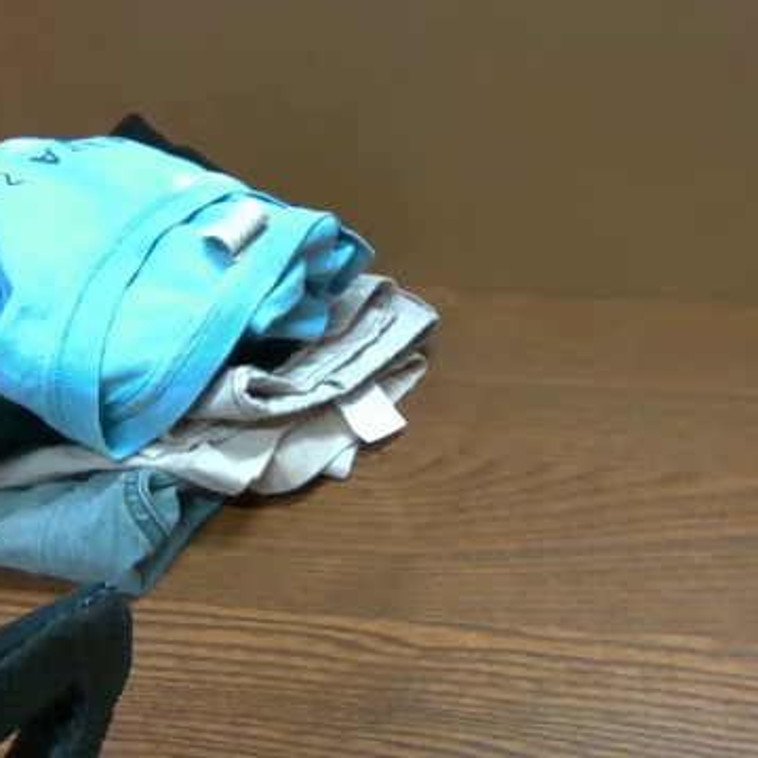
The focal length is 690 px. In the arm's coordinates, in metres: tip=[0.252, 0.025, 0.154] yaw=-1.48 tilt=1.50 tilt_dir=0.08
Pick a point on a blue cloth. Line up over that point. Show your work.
Blue cloth: at (34, 264)
Where the gripper would land: below the picture
Error right in the picture ≈ -0.183 m
Error up in the picture ≈ 0.216 m
Picture right, in the arm's axes = (cos(yaw), sin(yaw)) = (cos(-1.48), sin(-1.48)) = (0.091, -0.996)
Picture up, in the arm's axes = (-sin(yaw), cos(yaw)) = (0.996, 0.091)
Move = error right × picture right + error up × picture up = -0.183 × (0.091, -0.996) + 0.216 × (0.996, 0.091) = (0.198, 0.202) m
New position = tip + move = (0.252, 0.025) + (0.198, 0.202) = (0.450, 0.227) m
Distance to move = √(0.198² + 0.202²) = 0.283 m
Lined up already (within 0.02 m)? 0.283 ≥ 0.02, so no
